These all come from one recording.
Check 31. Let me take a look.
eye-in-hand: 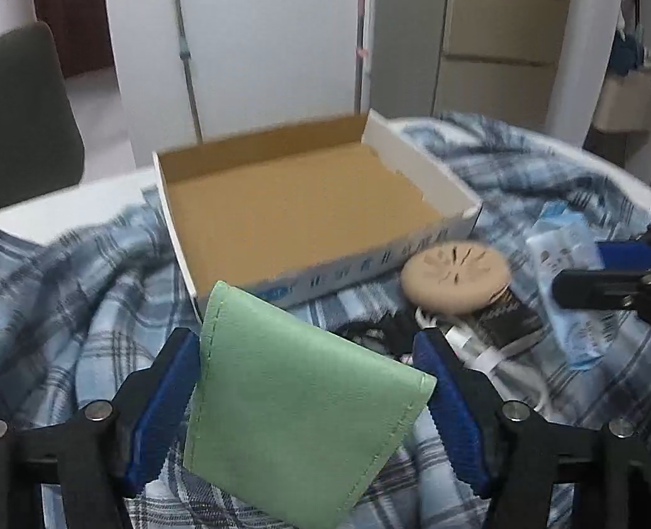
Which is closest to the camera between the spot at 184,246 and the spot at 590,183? the spot at 184,246
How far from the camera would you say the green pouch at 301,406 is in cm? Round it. 11 cm
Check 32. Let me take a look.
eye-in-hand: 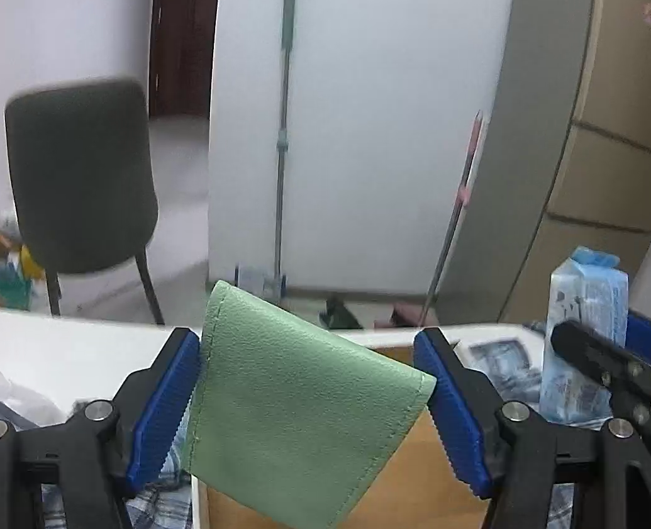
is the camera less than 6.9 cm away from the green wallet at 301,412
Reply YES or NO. NO
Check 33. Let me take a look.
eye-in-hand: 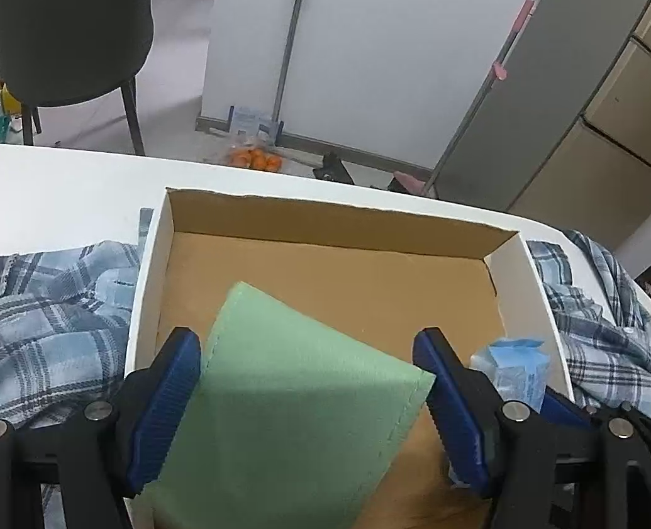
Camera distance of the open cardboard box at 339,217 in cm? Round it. 22 cm
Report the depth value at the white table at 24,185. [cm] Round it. 21 cm
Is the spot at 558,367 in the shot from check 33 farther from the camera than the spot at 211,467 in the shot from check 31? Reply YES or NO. YES
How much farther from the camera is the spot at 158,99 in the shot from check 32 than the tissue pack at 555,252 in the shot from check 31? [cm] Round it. 326 cm
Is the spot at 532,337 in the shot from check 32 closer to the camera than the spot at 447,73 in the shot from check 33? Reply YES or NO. YES
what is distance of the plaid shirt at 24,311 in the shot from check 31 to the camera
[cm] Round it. 18 cm
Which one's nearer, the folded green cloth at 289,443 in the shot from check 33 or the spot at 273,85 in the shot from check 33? the folded green cloth at 289,443 in the shot from check 33
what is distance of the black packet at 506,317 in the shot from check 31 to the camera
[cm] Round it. 24 cm
